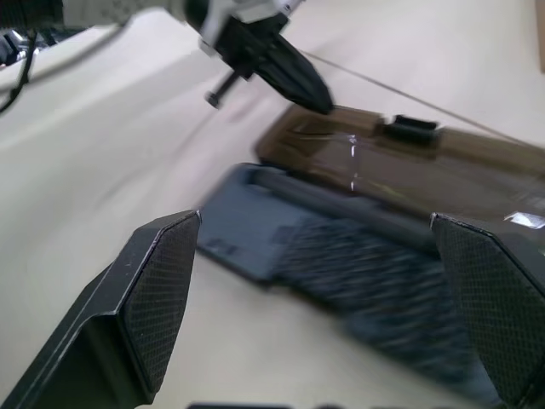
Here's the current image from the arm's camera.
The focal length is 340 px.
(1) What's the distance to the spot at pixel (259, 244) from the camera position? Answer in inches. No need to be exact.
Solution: 9 inches.
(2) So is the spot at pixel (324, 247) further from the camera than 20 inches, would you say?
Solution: Nope.
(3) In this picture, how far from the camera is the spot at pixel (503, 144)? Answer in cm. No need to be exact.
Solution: 24 centimetres.
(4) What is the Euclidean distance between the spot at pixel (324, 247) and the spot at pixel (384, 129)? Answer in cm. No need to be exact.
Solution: 12 centimetres.
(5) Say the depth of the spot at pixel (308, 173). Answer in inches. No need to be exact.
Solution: 10 inches.
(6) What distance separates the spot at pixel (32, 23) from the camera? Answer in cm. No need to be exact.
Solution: 23 centimetres.
